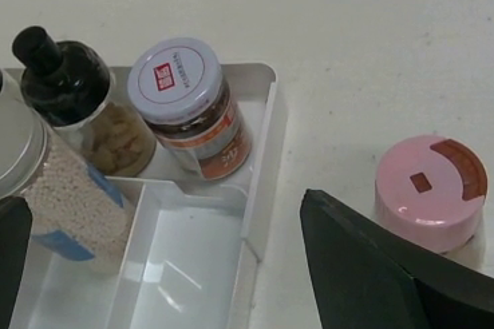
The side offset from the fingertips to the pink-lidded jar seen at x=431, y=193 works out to 11.6 cm right.
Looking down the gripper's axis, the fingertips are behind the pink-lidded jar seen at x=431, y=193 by 4.8 cm.
